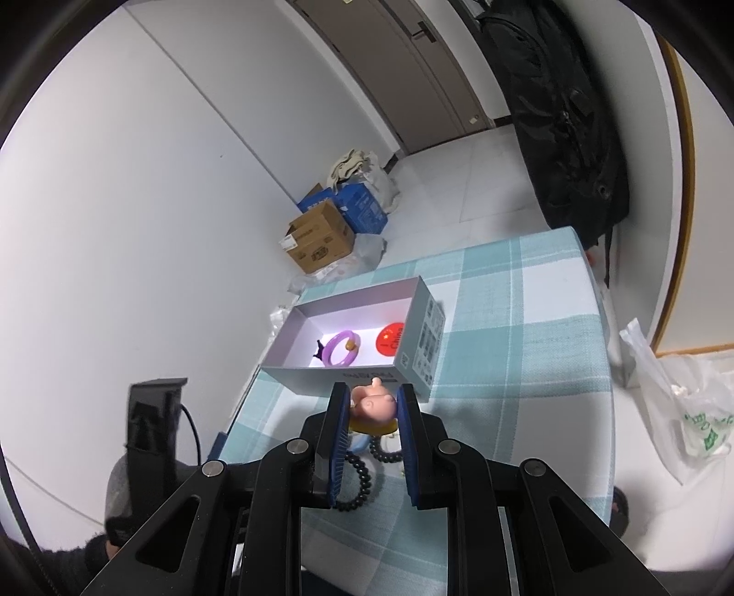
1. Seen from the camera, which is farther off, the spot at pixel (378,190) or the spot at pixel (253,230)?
the spot at pixel (378,190)
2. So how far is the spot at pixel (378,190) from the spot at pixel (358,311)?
137.2 centimetres
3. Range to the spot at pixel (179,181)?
85.2 centimetres
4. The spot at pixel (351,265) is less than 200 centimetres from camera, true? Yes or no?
yes
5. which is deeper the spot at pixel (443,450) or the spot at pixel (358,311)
the spot at pixel (358,311)
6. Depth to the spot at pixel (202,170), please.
93.4 centimetres
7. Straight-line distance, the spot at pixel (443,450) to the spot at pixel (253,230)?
130.0 centimetres
